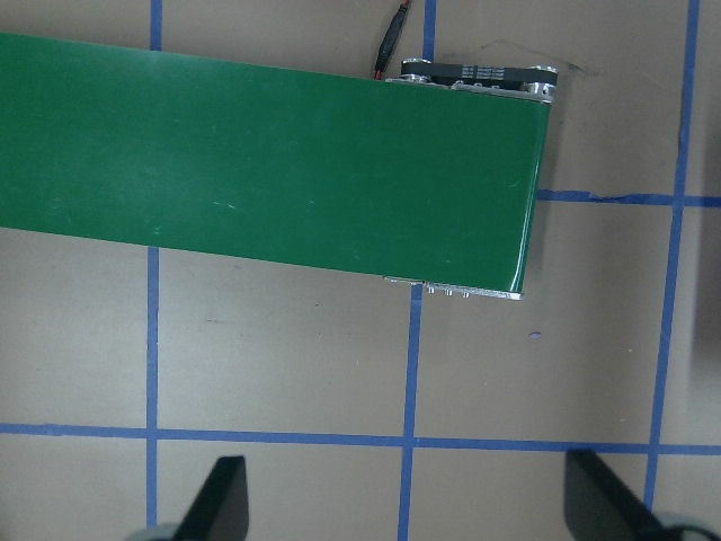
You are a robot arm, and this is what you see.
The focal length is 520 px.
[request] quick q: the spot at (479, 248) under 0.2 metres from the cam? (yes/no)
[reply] No
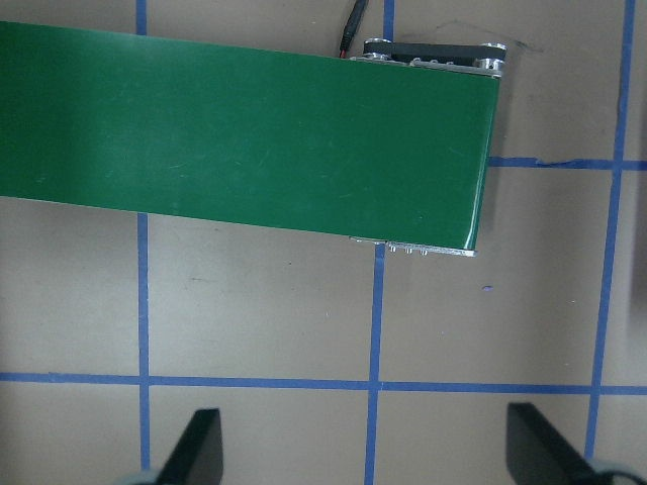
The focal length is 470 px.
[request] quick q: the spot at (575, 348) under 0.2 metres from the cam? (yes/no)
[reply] No
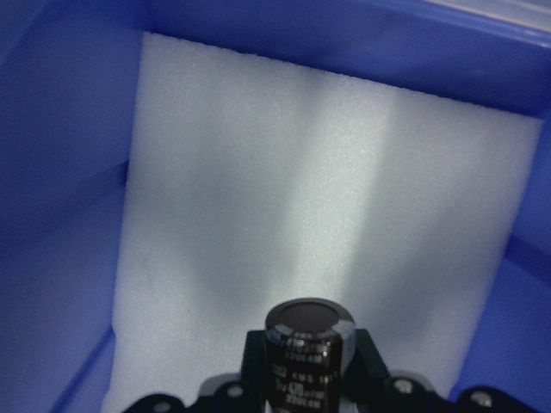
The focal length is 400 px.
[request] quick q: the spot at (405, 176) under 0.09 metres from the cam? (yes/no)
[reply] No
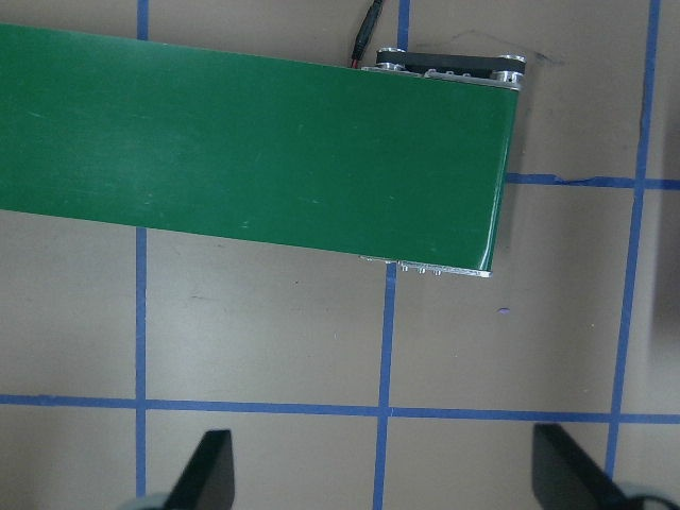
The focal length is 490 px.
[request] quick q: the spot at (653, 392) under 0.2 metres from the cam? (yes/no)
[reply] No
